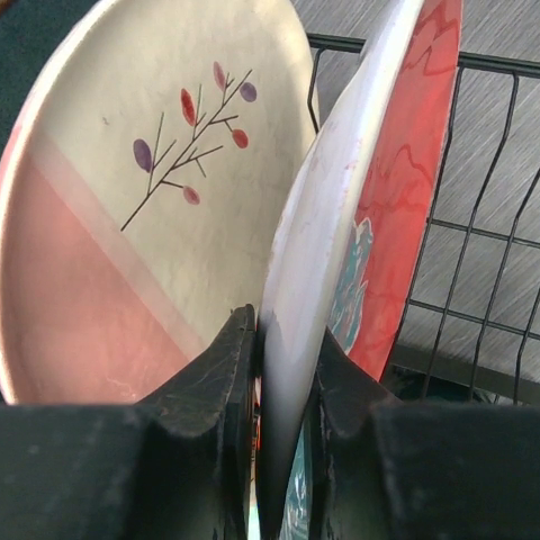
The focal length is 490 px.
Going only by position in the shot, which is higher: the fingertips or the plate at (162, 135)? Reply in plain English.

The plate at (162, 135) is higher in the shot.

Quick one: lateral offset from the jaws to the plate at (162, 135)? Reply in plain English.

Laterally, the plate at (162, 135) lies away from the gripper tips by 41 mm to the left.

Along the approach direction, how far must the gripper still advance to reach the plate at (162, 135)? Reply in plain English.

Looking down the gripper's axis, the fingertips are behind the plate at (162, 135) by 60 mm.

